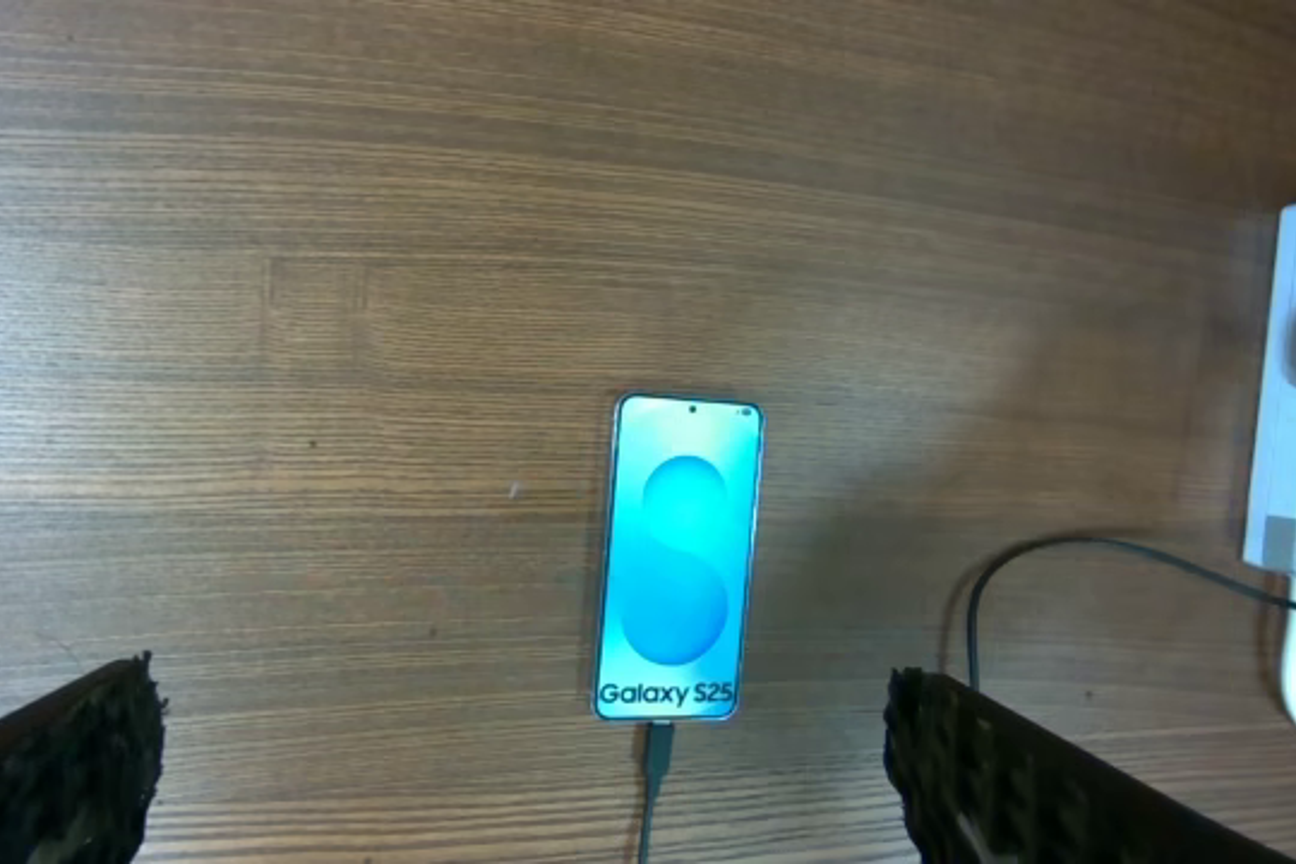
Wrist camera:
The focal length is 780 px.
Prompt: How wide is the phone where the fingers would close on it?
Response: Roughly 6.8 centimeters

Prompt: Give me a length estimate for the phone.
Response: Roughly 14.4 centimeters

